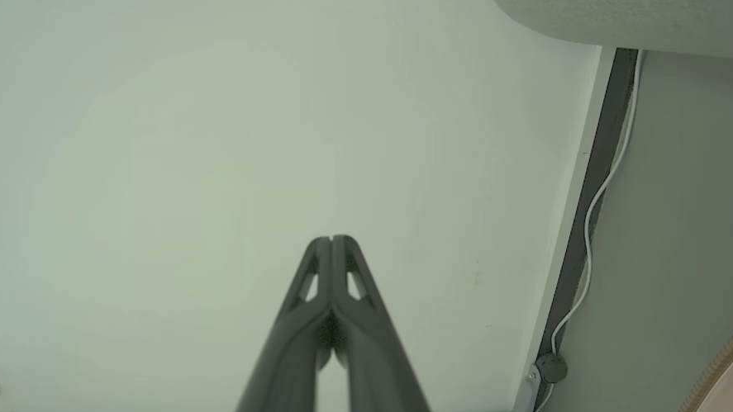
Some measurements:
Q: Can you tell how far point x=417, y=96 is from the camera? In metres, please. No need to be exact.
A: 0.61 metres
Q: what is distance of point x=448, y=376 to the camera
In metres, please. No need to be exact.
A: 0.87 metres
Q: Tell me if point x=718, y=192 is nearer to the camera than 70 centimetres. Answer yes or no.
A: Yes
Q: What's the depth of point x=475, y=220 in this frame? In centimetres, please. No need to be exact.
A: 72 centimetres
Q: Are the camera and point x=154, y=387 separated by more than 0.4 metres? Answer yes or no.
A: Yes
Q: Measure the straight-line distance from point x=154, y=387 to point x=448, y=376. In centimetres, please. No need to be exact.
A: 61 centimetres
